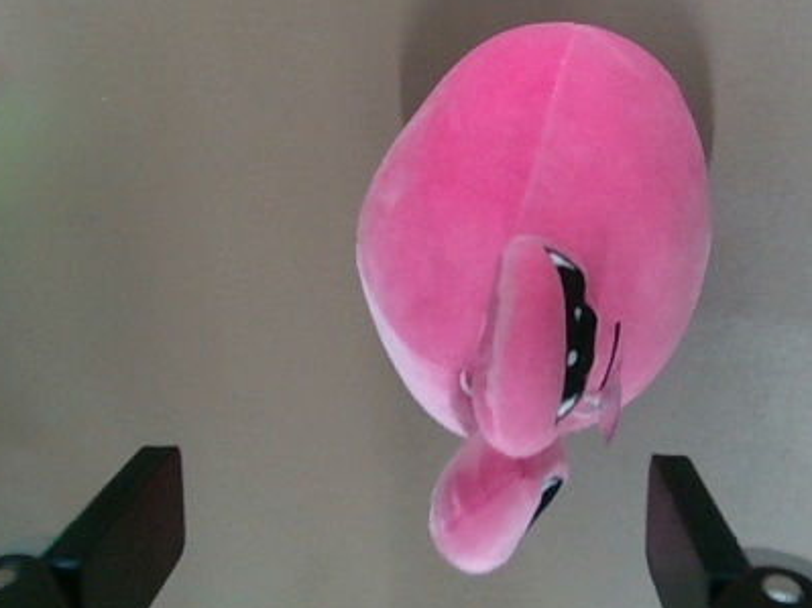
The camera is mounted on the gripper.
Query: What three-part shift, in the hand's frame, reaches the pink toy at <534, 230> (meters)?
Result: 0.033 right, 0.045 up and 0.101 forward
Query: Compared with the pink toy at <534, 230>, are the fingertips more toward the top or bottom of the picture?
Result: bottom
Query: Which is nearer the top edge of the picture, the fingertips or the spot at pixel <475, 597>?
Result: the fingertips
